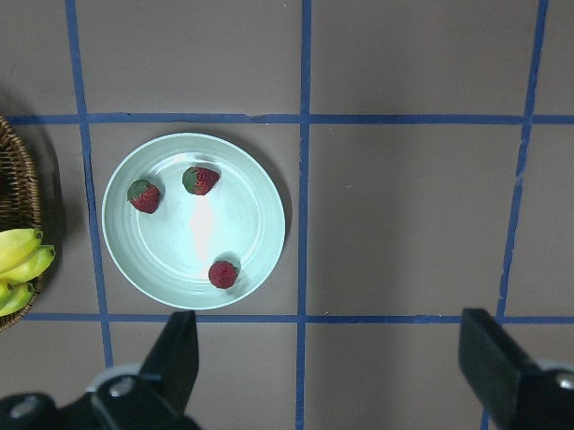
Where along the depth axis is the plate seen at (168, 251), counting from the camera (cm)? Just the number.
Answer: 50.0
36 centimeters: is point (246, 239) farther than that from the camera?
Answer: Yes
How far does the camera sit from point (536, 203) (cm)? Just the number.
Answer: 48.5
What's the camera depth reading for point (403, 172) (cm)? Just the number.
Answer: 47.8
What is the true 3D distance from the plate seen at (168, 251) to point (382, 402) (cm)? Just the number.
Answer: 32.7
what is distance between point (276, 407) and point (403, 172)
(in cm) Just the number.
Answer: 33.5
